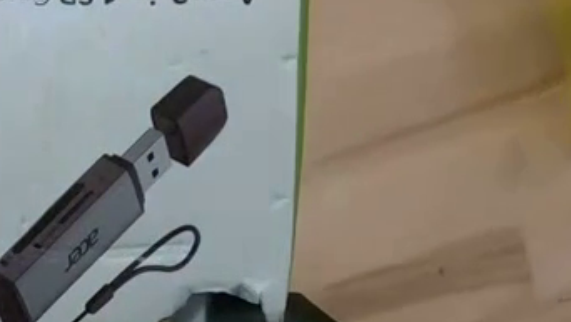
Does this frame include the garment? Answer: No
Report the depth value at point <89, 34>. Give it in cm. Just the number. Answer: 10.2
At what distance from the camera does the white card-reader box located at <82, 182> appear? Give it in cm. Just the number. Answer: 9.9
